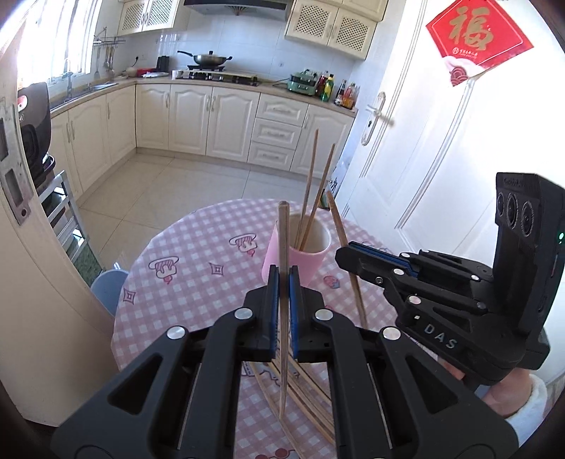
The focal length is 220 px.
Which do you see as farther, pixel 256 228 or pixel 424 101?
pixel 424 101

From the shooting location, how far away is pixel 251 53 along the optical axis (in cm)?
169.4

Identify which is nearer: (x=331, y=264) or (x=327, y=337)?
(x=327, y=337)

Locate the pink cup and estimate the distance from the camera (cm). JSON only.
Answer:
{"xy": [307, 265], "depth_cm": 27.8}

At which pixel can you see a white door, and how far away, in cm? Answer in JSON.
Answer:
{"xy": [441, 159], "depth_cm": 46.9}

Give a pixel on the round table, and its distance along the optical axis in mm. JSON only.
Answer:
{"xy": [198, 290], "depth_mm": 297}

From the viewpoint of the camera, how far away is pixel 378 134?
75.7 centimetres

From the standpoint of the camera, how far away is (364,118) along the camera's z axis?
1.507m

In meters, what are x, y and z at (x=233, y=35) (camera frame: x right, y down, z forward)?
(-0.503, -1.802, 1.551)

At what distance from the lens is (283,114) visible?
1.654 metres

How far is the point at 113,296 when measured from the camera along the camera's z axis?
0.649 meters

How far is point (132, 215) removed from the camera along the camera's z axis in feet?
4.002

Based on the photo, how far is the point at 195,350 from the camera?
2.53 inches

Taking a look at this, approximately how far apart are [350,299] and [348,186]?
70.3cm

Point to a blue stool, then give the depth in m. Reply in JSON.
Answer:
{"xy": [106, 286], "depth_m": 0.634}

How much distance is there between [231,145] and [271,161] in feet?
1.277

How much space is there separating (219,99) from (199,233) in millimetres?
1587

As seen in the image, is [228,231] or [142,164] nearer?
[228,231]

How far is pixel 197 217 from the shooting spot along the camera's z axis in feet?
1.349

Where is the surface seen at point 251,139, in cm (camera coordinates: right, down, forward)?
(-28.3, -67.6, 180.5)

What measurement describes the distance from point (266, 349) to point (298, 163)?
196.8 centimetres
